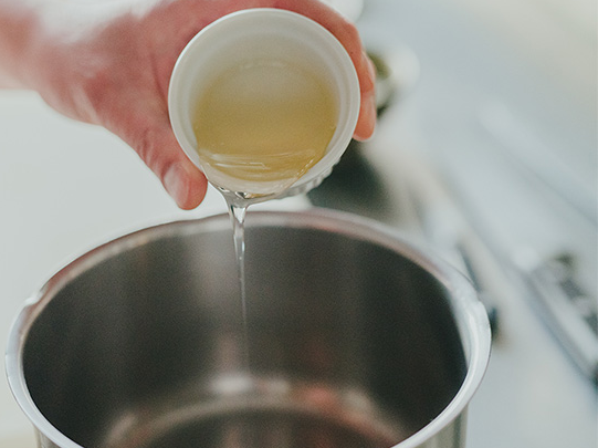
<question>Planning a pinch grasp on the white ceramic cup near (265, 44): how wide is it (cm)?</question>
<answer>6.4 cm</answer>
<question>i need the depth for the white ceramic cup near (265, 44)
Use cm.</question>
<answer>46.0 cm</answer>
